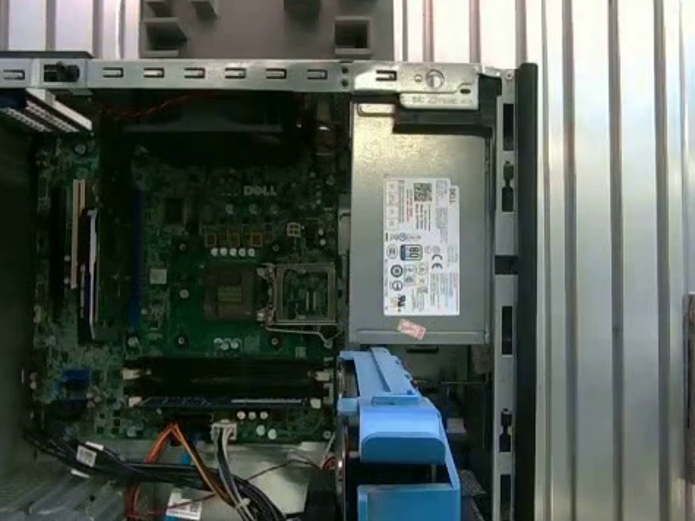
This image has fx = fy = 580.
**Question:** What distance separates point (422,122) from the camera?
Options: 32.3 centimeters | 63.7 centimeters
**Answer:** 32.3 centimeters

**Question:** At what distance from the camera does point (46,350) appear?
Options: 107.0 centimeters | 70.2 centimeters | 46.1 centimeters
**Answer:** 46.1 centimeters

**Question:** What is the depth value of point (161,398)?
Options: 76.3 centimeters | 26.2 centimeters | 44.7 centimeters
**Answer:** 44.7 centimeters

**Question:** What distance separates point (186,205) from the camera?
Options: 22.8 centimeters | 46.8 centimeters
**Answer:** 46.8 centimeters

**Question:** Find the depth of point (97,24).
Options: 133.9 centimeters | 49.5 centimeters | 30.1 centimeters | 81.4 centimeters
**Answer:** 49.5 centimeters

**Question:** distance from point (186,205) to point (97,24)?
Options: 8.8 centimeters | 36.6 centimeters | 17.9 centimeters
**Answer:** 17.9 centimeters

